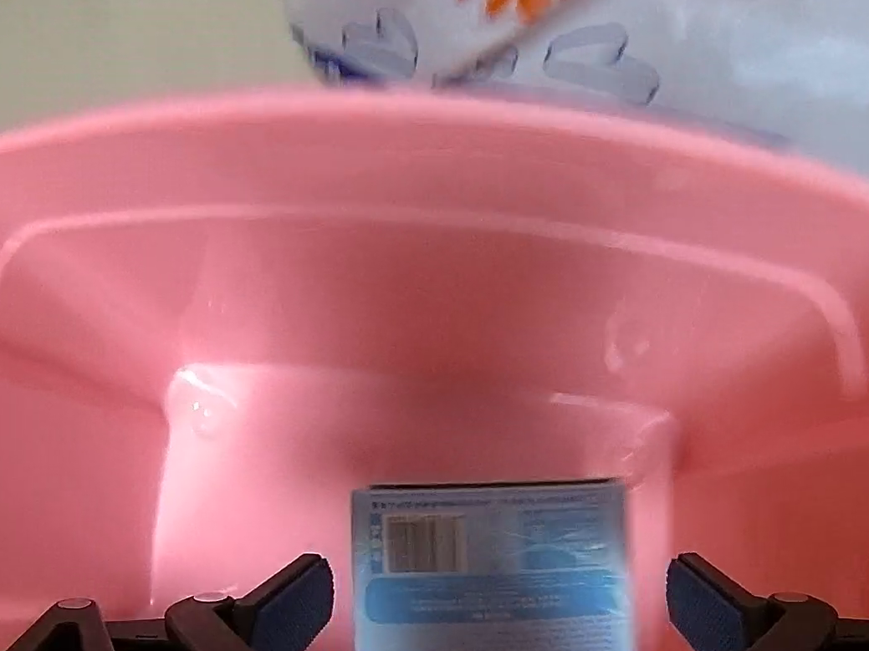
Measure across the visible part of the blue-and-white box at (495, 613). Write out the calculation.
Physical size ≈ 8.1 cm
Edges: (353, 619), (633, 608)
Size in pixels = √((633 − 353)² + (619 − 608)²) = 280 px
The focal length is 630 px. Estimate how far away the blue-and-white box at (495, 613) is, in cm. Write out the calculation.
Depth = focal length × physical size ÷ size in pixels = 630 × 8.1 ÷ 280 = 18.2 cm
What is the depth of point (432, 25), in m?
0.22
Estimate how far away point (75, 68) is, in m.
0.30
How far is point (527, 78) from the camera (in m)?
0.23
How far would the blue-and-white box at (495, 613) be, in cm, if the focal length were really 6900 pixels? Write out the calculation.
Depth = focal length × physical size ÷ size in pixels = 6900 × 8.1 ÷ 280 = 199.6 cm
